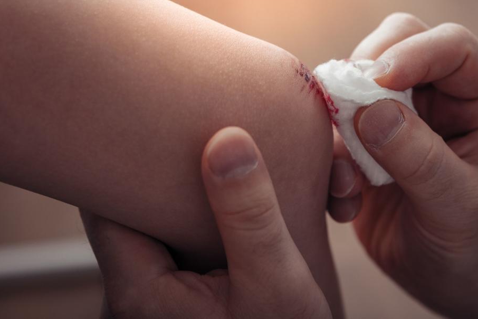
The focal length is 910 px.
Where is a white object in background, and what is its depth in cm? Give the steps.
Position in the image: (352, 100)
Opposite edges: (344, 59), (378, 184)
Size in pixels = sqrt((378 - 344)^2 + (184 - 59)^2) = 130 px
Real size: about 4.7 cm
Depth = focal length * real size / size in pixels = 910 * 4.7 / 130 = 32.9 cm
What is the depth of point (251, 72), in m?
0.310
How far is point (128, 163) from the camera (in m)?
0.292
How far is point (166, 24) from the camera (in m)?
0.301
